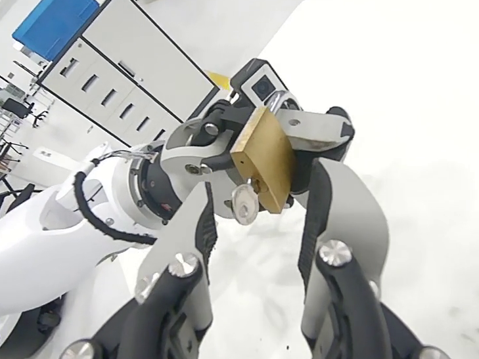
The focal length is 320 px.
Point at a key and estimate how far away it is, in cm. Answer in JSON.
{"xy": [244, 202], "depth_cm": 14.7}
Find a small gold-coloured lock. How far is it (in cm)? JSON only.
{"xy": [264, 158], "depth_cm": 15.3}
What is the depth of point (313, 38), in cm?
49.2
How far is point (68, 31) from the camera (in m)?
1.89
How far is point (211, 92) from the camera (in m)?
2.48
